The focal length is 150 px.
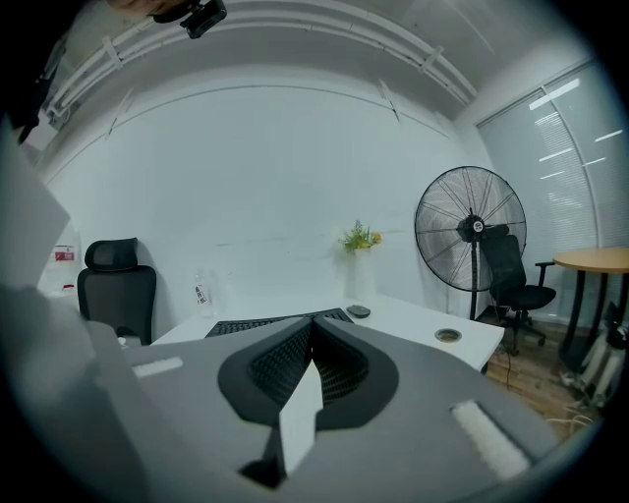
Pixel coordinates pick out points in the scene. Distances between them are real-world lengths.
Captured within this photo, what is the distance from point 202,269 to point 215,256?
0.087 m

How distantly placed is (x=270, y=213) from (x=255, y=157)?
1.039 ft

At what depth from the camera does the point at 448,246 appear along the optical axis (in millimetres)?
763

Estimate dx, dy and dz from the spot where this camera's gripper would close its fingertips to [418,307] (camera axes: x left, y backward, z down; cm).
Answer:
(-37.5, -34.1, 15.9)

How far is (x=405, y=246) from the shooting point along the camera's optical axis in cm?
82.2

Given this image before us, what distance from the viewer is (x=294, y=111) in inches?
28.28

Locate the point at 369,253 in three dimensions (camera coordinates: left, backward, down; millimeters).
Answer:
(-241, -641, 27)

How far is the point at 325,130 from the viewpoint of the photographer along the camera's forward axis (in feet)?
2.477

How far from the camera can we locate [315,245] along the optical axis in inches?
27.61

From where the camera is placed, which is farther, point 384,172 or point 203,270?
point 384,172

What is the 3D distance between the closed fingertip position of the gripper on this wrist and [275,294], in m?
0.586

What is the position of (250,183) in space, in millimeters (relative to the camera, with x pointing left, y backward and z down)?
(312, -648, -311)

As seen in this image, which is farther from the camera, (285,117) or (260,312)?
(285,117)

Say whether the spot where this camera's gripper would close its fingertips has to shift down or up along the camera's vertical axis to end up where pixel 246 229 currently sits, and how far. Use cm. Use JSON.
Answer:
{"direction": "up", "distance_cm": 13.7}

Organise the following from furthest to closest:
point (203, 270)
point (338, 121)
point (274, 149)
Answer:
point (338, 121)
point (274, 149)
point (203, 270)

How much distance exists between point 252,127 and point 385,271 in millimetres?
1108

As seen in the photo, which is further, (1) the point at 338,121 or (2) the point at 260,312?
(1) the point at 338,121

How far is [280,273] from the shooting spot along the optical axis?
2.156ft

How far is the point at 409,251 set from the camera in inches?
32.56

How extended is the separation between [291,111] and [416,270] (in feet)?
4.147

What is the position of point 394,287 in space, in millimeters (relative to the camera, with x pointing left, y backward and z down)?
(-460, -785, 229)

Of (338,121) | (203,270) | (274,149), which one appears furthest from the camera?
(338,121)

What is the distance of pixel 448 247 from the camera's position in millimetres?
763

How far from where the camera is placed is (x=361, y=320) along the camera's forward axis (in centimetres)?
44.1

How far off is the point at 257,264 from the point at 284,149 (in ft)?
1.983

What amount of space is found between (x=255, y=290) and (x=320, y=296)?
30.6cm

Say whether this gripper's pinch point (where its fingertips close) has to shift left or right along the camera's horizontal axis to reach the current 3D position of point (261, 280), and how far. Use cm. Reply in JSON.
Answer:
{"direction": "left", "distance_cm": 23.1}
